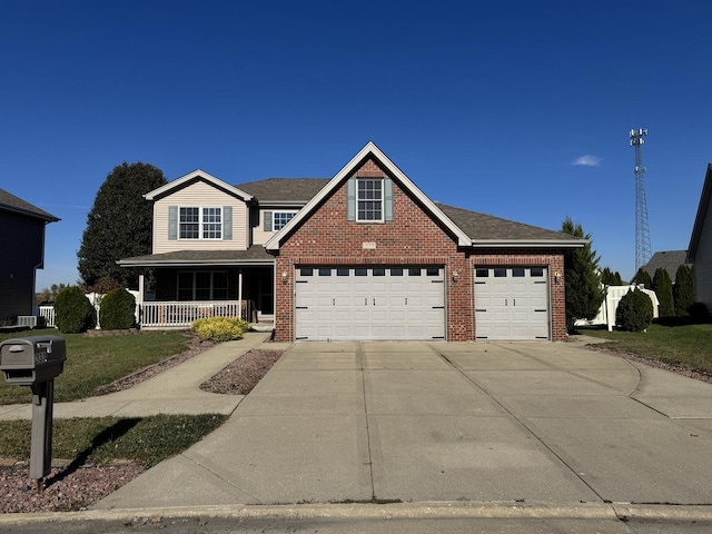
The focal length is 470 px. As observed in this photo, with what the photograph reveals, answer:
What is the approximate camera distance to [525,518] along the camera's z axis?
381cm

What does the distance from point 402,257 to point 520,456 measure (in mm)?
10242

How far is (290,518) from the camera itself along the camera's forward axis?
3809mm

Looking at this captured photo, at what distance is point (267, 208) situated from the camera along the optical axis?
893 inches

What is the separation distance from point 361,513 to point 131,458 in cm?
270

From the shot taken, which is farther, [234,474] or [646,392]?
[646,392]

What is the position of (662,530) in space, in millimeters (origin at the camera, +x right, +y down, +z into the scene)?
(2364, 2029, 3656)

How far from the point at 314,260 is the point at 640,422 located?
10353 millimetres

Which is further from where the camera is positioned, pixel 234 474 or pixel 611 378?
pixel 611 378

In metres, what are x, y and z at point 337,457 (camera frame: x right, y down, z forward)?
(-0.19, 2.02, 5.03)

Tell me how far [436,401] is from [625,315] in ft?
48.2

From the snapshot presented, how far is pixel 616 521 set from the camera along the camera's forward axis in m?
3.79

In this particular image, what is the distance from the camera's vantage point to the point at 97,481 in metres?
4.51

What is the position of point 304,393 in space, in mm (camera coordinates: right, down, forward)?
(-870, 2123, 7969)

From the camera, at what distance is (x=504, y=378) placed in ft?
30.0

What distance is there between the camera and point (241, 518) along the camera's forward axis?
3.80 metres

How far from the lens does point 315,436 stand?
573cm

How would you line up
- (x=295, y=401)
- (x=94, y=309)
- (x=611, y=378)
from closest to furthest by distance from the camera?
(x=295, y=401) → (x=611, y=378) → (x=94, y=309)

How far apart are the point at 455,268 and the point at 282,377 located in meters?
7.66

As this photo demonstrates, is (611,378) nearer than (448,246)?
Yes

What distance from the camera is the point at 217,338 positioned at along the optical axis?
15.7m

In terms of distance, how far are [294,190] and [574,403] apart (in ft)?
61.3

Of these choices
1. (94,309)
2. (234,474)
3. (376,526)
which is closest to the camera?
(376,526)
